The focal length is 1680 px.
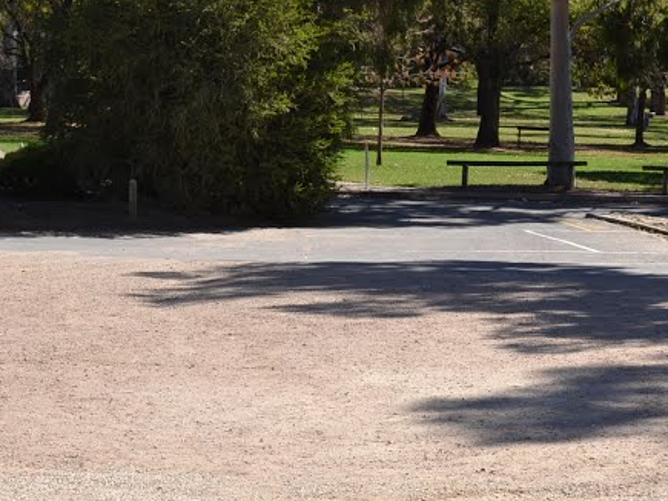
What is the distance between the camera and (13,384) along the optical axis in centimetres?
1159

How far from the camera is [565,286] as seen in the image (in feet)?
59.1

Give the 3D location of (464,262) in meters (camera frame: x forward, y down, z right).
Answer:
(21.33, 0.15, 1.66)

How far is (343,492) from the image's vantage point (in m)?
8.60

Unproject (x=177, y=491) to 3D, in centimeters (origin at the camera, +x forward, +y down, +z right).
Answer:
(864, 122, -80)

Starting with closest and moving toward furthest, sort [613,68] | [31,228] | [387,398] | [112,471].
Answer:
[112,471], [387,398], [31,228], [613,68]

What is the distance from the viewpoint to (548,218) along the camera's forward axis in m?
30.7

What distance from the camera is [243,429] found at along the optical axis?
10223 millimetres

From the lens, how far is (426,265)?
20675 mm

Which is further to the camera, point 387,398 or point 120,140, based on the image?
point 120,140

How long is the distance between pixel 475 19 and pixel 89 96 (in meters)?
27.7

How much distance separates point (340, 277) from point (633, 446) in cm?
936

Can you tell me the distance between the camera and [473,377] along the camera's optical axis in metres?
12.1

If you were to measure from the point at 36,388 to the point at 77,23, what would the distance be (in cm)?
1710

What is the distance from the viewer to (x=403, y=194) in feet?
120

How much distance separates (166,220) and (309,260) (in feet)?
21.7

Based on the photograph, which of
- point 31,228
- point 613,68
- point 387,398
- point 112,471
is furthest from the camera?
point 613,68

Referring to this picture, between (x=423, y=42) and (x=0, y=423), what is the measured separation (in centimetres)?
4776

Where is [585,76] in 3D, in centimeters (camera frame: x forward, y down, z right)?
(6451, -675, 974)

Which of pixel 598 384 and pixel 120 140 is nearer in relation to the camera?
pixel 598 384

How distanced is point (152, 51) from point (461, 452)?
61.3 ft

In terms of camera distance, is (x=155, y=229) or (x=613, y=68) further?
(x=613, y=68)

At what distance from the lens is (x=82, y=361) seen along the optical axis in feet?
41.3
